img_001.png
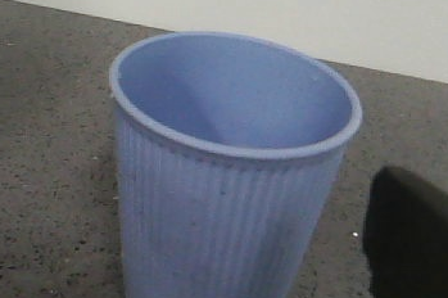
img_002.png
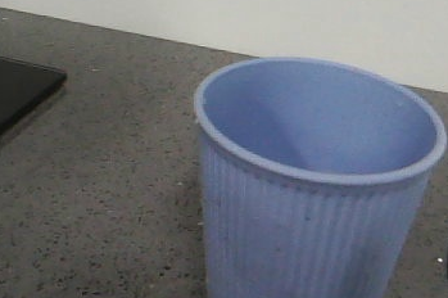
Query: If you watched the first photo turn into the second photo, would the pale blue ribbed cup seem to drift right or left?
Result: Right.
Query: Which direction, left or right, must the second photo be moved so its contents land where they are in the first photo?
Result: Left.
